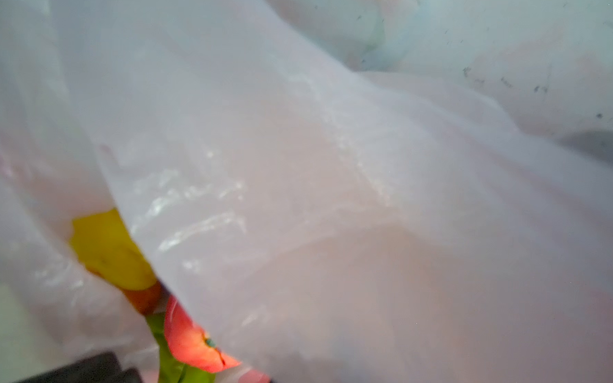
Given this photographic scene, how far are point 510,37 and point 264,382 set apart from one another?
312mm

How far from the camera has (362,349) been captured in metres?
0.156

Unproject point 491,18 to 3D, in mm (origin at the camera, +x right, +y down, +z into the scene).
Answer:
(147, -129, 183)

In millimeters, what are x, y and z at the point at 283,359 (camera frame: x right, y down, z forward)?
(-14, 99, 143)

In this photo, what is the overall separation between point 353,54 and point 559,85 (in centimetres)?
15.8

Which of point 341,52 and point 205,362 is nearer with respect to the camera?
point 205,362

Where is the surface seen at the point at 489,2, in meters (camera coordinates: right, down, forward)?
(0.145, -0.141, 0.184)

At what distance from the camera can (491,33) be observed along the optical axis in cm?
18.2

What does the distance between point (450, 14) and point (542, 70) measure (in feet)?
0.265

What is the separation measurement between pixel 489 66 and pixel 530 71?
0.030 metres

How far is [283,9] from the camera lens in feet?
0.663

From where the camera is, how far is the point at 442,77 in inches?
7.21

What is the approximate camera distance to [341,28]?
0.643 feet

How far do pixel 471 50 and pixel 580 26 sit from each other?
0.081 meters

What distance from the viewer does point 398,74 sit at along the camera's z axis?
187 millimetres

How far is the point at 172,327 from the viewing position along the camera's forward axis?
5.85 inches

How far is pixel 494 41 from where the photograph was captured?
18.1 centimetres

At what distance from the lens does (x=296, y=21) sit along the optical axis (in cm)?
20.0

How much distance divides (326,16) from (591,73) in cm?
20.7
